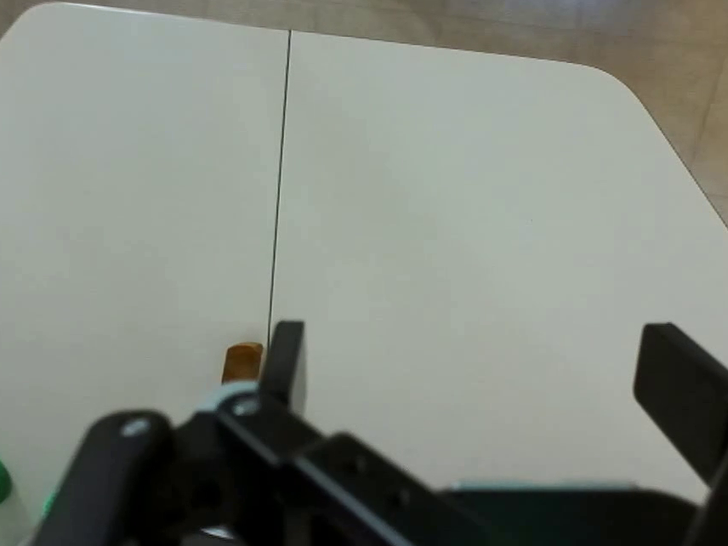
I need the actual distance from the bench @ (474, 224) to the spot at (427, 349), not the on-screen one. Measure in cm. 10.9 centimetres
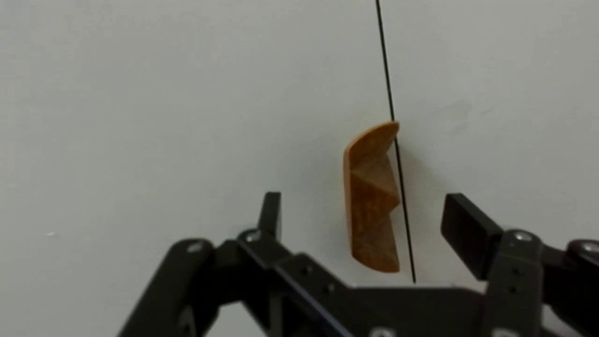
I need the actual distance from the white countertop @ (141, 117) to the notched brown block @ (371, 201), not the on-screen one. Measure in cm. 12.1 centimetres
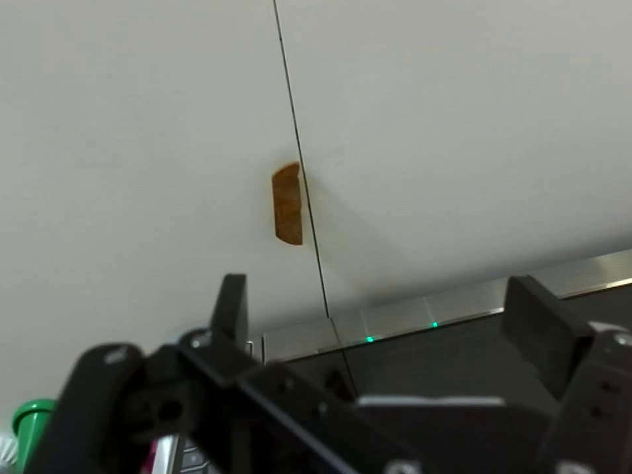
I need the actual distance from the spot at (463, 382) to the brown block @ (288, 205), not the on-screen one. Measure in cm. 19.1 centimetres
